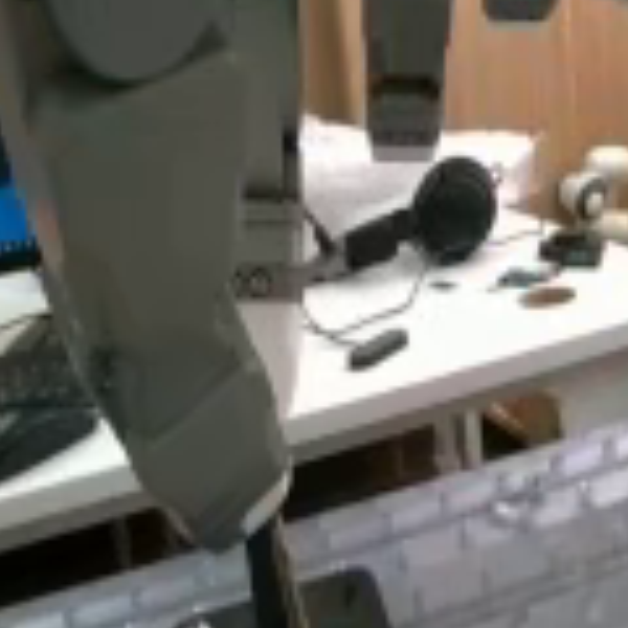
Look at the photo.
Query: Which has the larger distance to the camera, the point at column 557, row 96 or the point at column 332, row 175? Return JSON.
Result: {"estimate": "point at column 557, row 96"}
Query: Taking depth into account, what's the distance between the point at column 599, row 180 and the point at column 494, row 91 (centimeters)? Return JSON.
Result: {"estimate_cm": 44.3}
Query: Distance of the point at column 363, row 379 from the lens (centimeters)? Return JSON.
Result: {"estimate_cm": 63.6}
Query: Say which is more distant from the camera: the point at column 353, row 604 or the point at column 494, row 91. Return JSON.
Result: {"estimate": "point at column 494, row 91"}
Query: Estimate how far the point at column 353, row 604 lies from the point at column 573, row 567 in the physical scene. I need it in centimeters. Return JSON.
Result: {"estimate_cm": 7.6}
